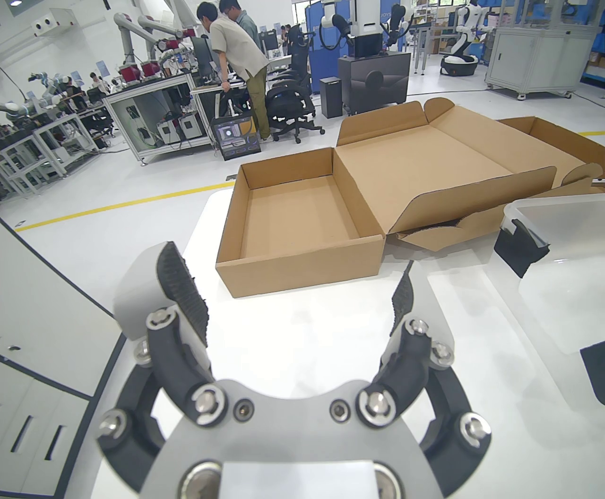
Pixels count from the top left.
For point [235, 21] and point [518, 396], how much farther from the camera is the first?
Approximately 192.5 centimeters
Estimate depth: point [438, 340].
Approximately 8.4 centimeters
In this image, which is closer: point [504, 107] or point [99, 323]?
Point [99, 323]
